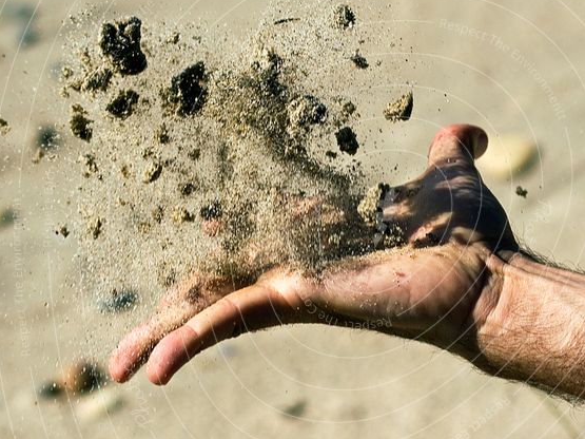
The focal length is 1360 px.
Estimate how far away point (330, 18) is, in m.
0.666
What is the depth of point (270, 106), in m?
0.643
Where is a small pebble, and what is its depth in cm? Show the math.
Location: (507, 156)
Edge pixels: (478, 167), (535, 146)
Apparent span = √((535 − 478)² + (167 − 146)²) = 61 px
True span ≈ 4.0 cm
Depth = focal length × true span ÷ apparent span = 1360 × 4.0 ÷ 61 = 89.2 cm
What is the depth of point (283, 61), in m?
0.648
